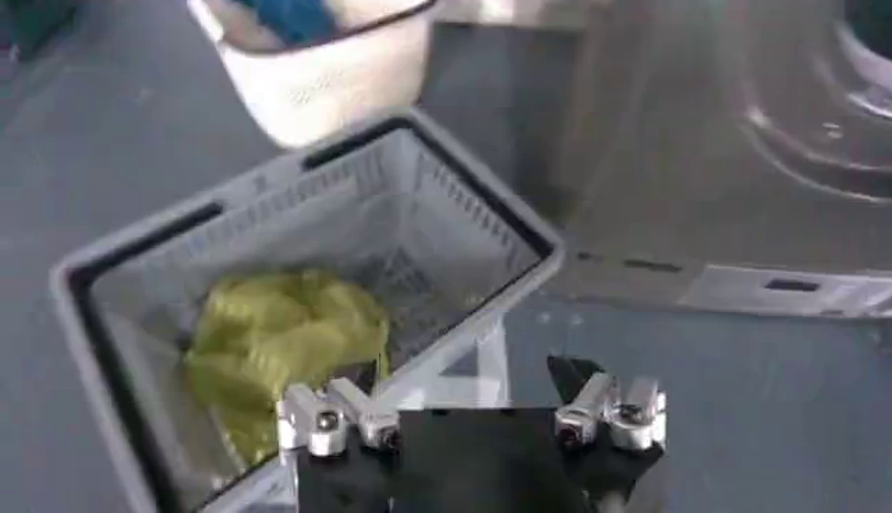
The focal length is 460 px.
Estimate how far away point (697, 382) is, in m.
0.672
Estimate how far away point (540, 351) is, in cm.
69.0
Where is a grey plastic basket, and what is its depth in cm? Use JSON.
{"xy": [382, 207], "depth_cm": 68.5}
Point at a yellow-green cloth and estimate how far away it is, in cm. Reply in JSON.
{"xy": [289, 325], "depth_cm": 57.2}
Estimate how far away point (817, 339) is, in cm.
71.9
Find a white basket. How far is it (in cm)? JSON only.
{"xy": [311, 88], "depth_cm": 78.8}
